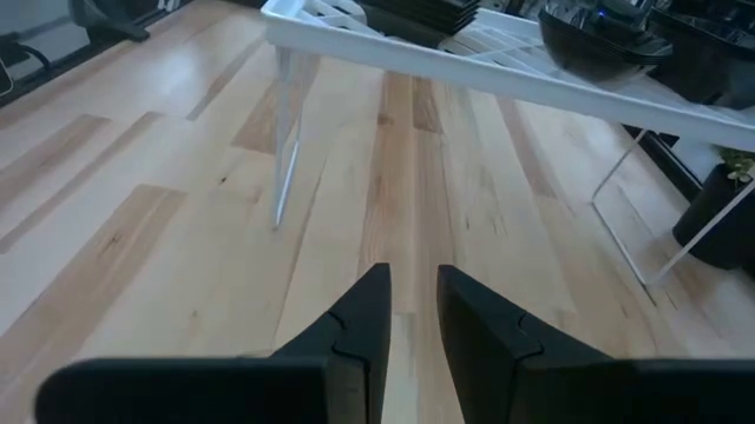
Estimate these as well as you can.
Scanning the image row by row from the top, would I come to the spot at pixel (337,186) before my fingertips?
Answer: yes
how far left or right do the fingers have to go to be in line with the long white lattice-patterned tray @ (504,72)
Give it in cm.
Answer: 5.7 centimeters right
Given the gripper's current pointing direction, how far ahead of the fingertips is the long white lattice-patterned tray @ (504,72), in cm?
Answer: 13.0 centimeters
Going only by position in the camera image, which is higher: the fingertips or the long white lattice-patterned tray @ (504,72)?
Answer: the long white lattice-patterned tray @ (504,72)
